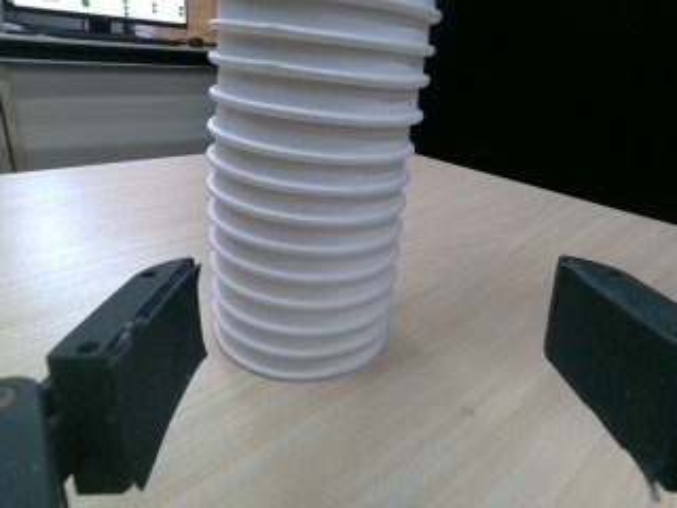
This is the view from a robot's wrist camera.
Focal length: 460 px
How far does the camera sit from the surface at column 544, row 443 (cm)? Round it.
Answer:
18
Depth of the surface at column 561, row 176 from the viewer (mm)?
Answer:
686
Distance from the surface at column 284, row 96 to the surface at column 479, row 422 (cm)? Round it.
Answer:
15
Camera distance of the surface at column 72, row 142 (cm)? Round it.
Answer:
145
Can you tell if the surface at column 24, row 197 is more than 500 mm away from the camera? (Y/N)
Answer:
N
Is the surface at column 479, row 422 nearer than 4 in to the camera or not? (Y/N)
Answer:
N
